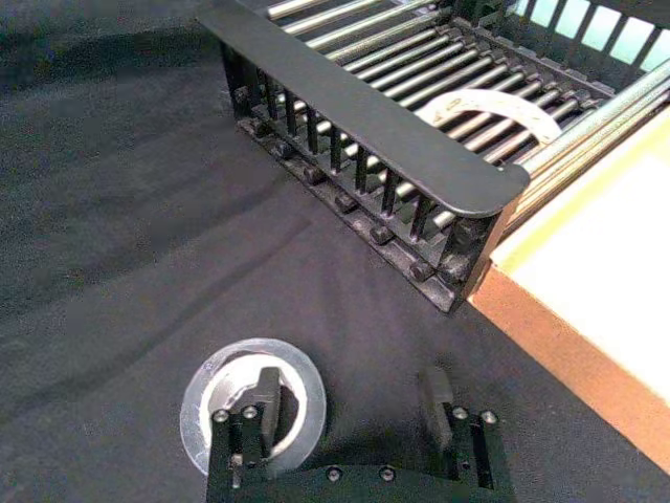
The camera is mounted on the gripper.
Checking: how far is the silver tape near (215,387) from my camera right now? Roughly is fine.
Answer: Approx. 17 centimetres.
Distance from camera: which is greater, point (517,294) or point (41,235)?
Answer: Point (41,235).
distance camera point (626,378)
Roughly is fine.
Answer: Approx. 16 centimetres.
Can you estimate how far point (584,386) is from point (41,235)? Roughly is fine.
Answer: Approx. 31 centimetres.
Work out how far point (399,162) is from the camera's viewpoint. Roughly is fine.
Answer: Approx. 16 centimetres.
Can you tell me whether point (584,386) or point (485,217) is closer to the camera?
Answer: Point (485,217).
